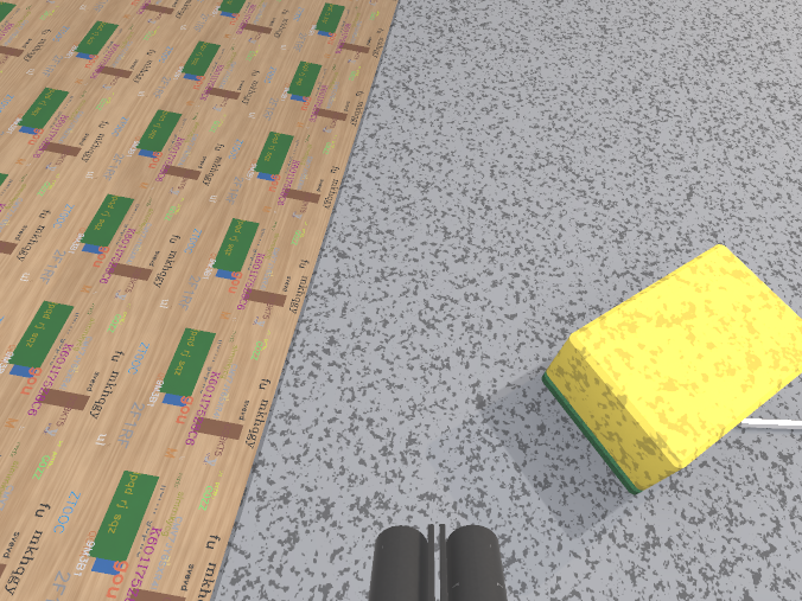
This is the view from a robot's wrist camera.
the sponge seen at 679,366 left-right offset relative to the gripper - Right 3.4 in.
the driver bit seen at 797,424 sideways distance from gripper - Right 5.9 in.
the sponge seen at 679,366 offset from the fingertips along pointing direction - 3.5 in.
